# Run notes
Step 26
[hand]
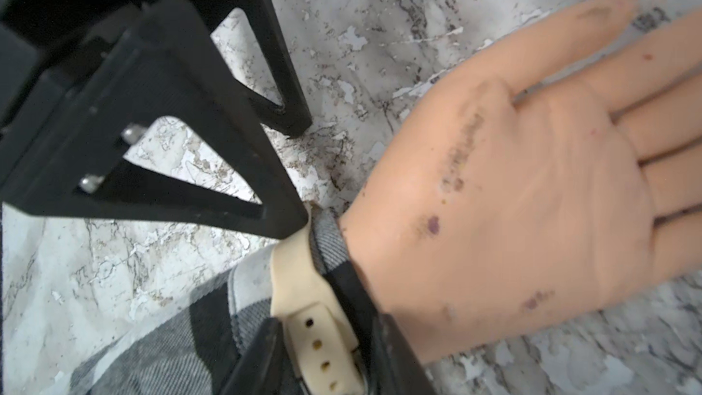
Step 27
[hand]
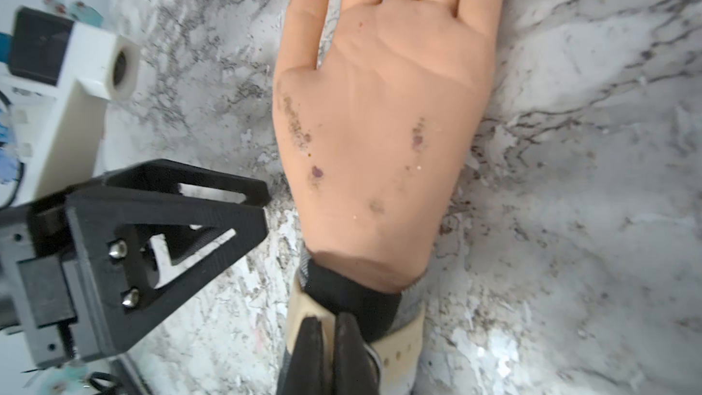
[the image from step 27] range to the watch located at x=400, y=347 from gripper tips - 2.9 cm
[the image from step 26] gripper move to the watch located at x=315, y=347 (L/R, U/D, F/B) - 0.1 cm left, then 0.0 cm down, then 0.3 cm back
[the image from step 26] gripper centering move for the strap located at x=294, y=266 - 0.8 cm left, then 1.5 cm up
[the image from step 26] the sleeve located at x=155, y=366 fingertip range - 5.4 cm
